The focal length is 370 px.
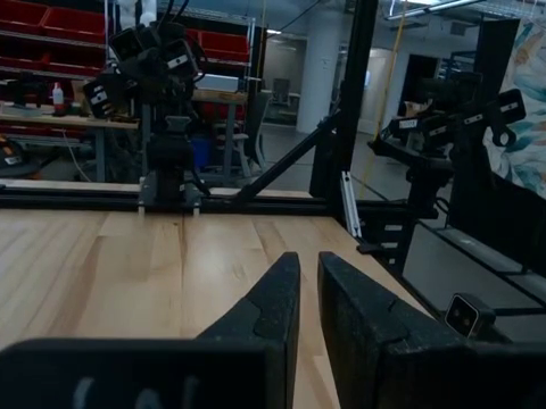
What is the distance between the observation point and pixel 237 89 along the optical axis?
3.04 metres

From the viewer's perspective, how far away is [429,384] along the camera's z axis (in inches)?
1.78

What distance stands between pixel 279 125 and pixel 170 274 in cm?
365.2

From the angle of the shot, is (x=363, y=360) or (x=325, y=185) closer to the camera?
(x=363, y=360)

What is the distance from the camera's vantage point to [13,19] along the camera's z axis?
11.117ft

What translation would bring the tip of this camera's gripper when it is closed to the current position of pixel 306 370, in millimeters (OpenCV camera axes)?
(23, 156, 277)

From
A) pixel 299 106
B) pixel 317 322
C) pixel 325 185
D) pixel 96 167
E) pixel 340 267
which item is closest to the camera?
pixel 340 267

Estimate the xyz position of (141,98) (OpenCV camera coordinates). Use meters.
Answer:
(-0.206, -0.167, 0.583)

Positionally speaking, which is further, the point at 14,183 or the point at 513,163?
the point at 513,163

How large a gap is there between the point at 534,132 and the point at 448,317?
2350 millimetres

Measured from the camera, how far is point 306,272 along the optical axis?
1.918 ft

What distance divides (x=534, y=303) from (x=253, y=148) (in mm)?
2289

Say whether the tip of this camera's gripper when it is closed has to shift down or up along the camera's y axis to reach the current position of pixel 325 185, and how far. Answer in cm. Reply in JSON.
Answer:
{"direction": "up", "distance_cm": 6.4}

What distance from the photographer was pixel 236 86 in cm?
301.7

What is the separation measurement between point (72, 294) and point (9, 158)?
2.52 metres

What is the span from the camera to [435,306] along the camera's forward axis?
1.756 feet

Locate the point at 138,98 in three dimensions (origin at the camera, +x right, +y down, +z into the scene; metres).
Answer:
(-0.211, -0.167, 0.583)

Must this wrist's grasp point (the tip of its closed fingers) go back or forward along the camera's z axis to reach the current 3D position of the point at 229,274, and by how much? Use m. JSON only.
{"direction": "forward", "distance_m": 0.443}

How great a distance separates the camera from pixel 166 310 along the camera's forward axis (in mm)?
457

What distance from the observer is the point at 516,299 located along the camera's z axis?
2236mm

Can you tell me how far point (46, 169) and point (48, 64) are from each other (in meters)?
0.95

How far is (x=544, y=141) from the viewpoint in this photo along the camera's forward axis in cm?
219.0

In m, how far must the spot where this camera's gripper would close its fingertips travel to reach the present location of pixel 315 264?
0.51

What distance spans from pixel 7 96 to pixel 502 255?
422.4 cm

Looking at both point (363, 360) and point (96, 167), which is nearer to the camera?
point (363, 360)

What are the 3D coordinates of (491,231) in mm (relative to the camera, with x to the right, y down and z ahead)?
(1692, 207, 2791)

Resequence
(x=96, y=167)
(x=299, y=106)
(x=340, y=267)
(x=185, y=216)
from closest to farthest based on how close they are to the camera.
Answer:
(x=340, y=267)
(x=185, y=216)
(x=96, y=167)
(x=299, y=106)
